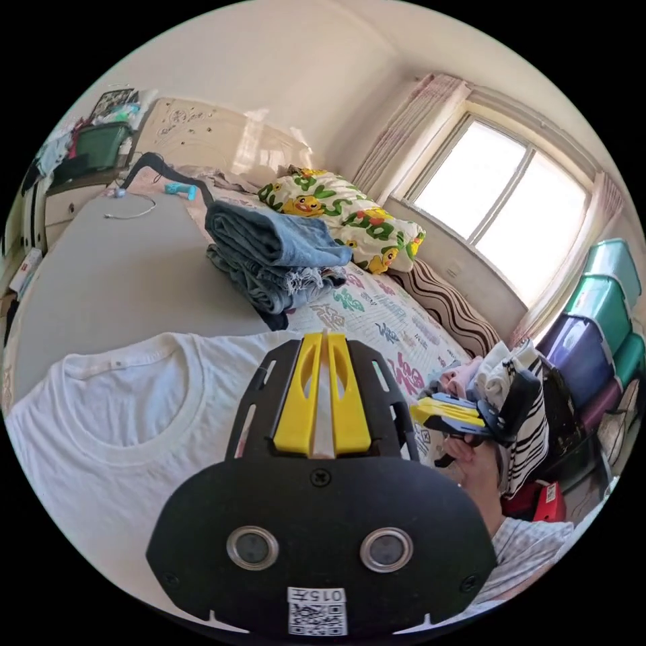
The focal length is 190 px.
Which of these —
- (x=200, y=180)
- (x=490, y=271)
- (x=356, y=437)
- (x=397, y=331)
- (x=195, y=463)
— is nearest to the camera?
(x=356, y=437)

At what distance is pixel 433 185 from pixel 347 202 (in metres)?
1.205

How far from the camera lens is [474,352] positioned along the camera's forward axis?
992 millimetres

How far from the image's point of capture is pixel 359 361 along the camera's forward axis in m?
0.097

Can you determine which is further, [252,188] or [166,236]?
[252,188]

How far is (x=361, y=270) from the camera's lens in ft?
3.112

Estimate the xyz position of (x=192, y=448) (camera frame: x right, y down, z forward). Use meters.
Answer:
(-0.133, 0.120, 0.139)

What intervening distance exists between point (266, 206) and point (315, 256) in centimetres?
104.0

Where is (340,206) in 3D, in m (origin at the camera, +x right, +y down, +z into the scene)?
(0.099, -0.744, 1.011)

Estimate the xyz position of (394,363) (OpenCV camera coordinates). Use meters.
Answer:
(0.178, 0.087, 0.457)

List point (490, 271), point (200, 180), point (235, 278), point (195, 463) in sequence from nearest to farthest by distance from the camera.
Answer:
point (195, 463), point (235, 278), point (200, 180), point (490, 271)

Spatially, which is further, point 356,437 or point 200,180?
point 200,180

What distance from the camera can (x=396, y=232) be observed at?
95.4 centimetres

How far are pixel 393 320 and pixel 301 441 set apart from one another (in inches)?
25.37

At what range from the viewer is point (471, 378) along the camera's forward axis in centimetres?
41.4

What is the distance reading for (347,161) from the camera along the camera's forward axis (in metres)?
1.523

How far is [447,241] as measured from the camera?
129.5cm

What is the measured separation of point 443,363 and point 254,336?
2.252 feet

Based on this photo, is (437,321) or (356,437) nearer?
(356,437)

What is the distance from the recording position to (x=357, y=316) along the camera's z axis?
20.47 inches

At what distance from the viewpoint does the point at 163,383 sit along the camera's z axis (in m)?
0.163

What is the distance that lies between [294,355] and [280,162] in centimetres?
205.2

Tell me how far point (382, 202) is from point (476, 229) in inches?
35.33
